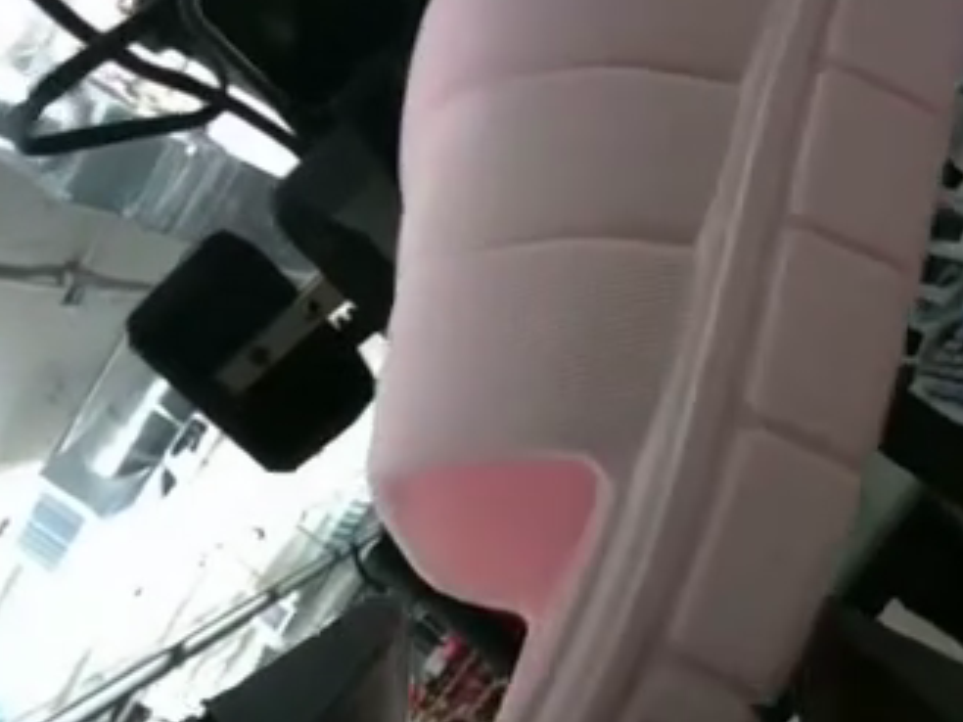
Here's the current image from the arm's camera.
[INFO] claw alignment to the pink slide near 679,107: 0.5 centimeters to the right and 5.7 centimeters up
[INFO] the pink sole near 700,582 distance from viewpoint: 8.1 centimeters
[INFO] L/R offset to the pink sole near 700,582: 0.6 centimeters to the right
